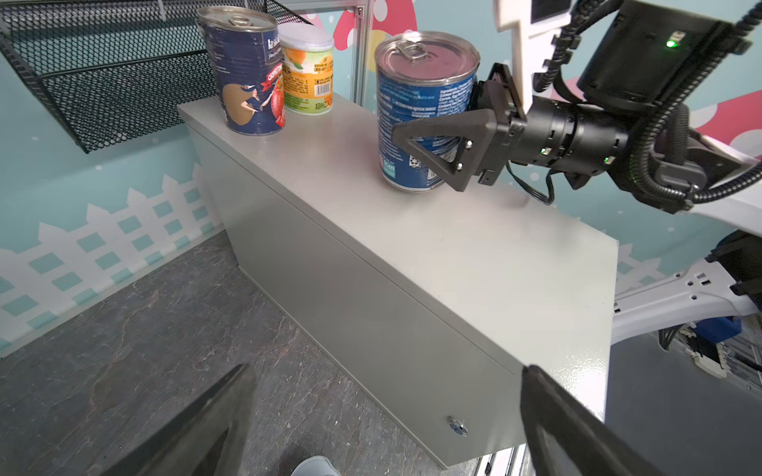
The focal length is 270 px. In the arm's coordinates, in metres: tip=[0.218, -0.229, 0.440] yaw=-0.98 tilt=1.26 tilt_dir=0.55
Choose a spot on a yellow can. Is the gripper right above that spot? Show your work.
Yellow can: pixel (305, 40)
Spot straight below the gripper: below the image
Error right in the image ~ -0.097 m
Error up in the image ~ 0.359 m
Image right, in the arm's axes = (cos(yaw), sin(yaw)) = (cos(-0.98), sin(-0.98)) = (0.557, -0.830)
Image up, in the arm's axes = (-sin(yaw), cos(yaw)) = (0.830, 0.557)
Move = error right * image right + error up * image up = -0.097 * (0.557, -0.830) + 0.359 * (0.830, 0.557) = (0.244, 0.280) m
New position = tip + move = (0.218, -0.229) + (0.244, 0.280) = (0.462, 0.051) m
Distance to move = sqrt(0.244**2 + 0.280**2) = 0.371 m
Lined up (within 0.02 m)? 0.371 >= 0.02, so no
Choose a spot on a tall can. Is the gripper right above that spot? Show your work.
Tall can: pixel (239, 30)
Spot straight below the gripper: below the image
Error right in the image ~ -0.144 m
Error up in the image ~ 0.282 m
Image right, in the arm's axes = (cos(yaw), sin(yaw)) = (cos(-0.98), sin(-0.98)) = (0.557, -0.830)
Image up, in the arm's axes = (-sin(yaw), cos(yaw)) = (0.830, 0.557)
Move = error right * image right + error up * image up = -0.144 * (0.557, -0.830) + 0.282 * (0.830, 0.557) = (0.154, 0.277) m
New position = tip + move = (0.218, -0.229) + (0.154, 0.277) = (0.372, 0.048) m
Distance to move = sqrt(0.154**2 + 0.277**2) = 0.317 m
Lined up (within 0.02 m)? 0.317 >= 0.02, so no
